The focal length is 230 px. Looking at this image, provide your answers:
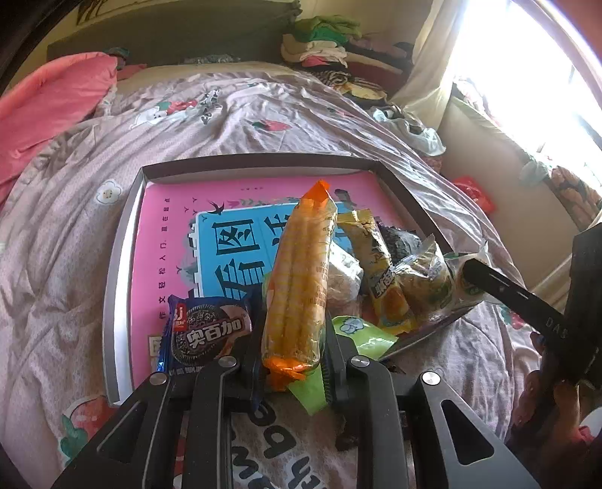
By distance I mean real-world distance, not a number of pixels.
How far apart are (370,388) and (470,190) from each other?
5.093 feet

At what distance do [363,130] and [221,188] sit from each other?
39.6cm

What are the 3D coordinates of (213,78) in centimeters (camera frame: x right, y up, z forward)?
(-27.1, 58.9, 55.8)

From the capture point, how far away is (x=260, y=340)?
0.289 feet

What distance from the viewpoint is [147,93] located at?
434 millimetres

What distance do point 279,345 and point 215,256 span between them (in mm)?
122

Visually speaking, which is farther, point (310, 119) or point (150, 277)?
point (310, 119)

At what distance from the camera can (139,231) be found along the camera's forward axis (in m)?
0.176

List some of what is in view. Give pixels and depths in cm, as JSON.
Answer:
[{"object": "dark wrapper", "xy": [347, 440], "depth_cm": 12.0}, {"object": "yellow packet", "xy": [380, 271], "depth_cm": 17.2}, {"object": "blue cookie pack", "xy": [205, 334], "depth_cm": 12.2}, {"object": "long orange-ended wafer pack", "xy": [301, 278], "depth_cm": 9.6}, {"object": "light green packet", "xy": [361, 331], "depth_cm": 12.4}, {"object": "shallow dark box", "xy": [124, 233], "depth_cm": 15.5}]

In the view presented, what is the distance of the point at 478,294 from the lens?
149 millimetres

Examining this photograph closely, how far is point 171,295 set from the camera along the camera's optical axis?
0.483 ft

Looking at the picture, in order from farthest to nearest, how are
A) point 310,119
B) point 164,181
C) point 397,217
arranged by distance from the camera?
point 310,119
point 397,217
point 164,181

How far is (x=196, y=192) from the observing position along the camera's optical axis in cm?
22.3

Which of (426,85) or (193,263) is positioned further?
(426,85)

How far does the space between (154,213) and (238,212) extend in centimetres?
8.5

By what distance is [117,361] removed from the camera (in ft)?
0.331

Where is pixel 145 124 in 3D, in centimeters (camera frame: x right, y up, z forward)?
(-27.4, 24.2, 30.4)

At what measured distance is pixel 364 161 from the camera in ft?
0.939
